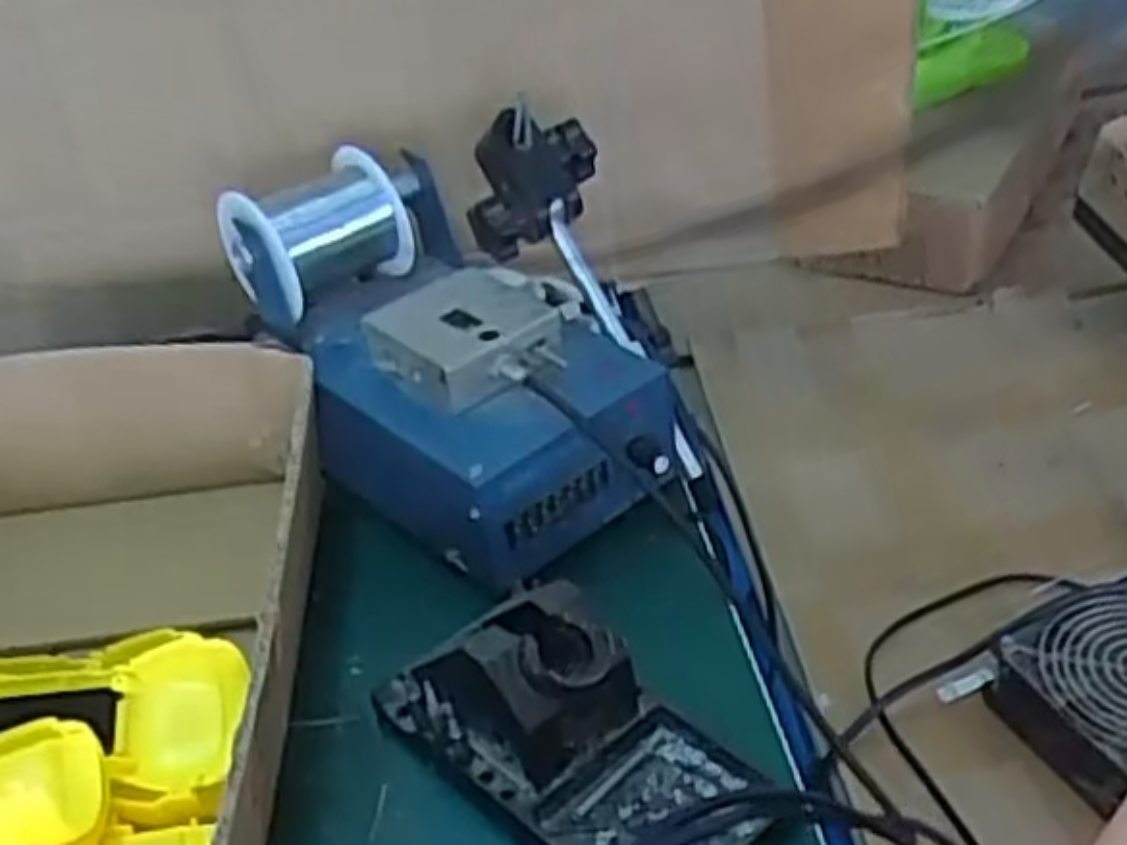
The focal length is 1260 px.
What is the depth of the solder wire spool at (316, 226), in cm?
61.3
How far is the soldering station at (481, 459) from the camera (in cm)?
58.8
